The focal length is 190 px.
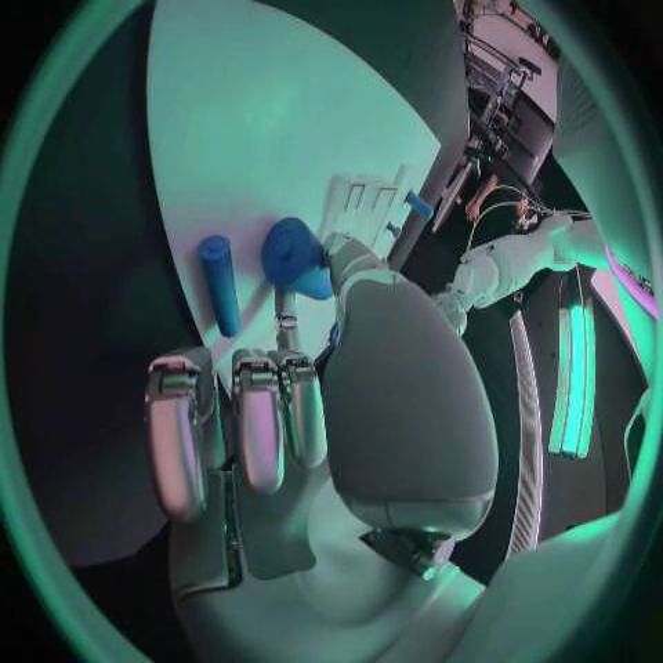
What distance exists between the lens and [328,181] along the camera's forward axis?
11.2 cm

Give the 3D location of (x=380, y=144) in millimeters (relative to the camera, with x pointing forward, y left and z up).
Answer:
(123, -46, 127)

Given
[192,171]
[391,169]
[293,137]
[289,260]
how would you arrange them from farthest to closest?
[391,169] > [289,260] > [293,137] > [192,171]

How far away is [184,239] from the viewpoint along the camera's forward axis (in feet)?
0.207

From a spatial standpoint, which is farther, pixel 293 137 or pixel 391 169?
pixel 391 169

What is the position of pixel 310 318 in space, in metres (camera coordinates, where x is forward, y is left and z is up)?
(0.232, 0.021, 0.013)

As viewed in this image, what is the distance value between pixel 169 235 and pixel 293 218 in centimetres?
7.1

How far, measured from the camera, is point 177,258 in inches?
2.56

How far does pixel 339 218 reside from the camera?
134 mm

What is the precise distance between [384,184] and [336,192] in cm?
5.2

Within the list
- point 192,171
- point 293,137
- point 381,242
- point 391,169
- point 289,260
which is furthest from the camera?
point 381,242

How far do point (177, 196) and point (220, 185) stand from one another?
0.019 m

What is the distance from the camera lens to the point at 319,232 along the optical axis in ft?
0.461

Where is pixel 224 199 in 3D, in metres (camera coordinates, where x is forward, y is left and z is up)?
(0.068, 0.046, 0.047)

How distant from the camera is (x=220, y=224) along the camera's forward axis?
7.4 centimetres

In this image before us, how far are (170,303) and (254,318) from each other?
2.72 inches

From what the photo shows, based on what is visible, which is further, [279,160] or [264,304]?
[264,304]

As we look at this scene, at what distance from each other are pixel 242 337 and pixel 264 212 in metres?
0.083

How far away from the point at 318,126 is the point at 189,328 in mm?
119

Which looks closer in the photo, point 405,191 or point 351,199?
point 351,199

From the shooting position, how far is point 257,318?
14.3 cm

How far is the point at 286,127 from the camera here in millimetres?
67

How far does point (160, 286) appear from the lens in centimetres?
6.6
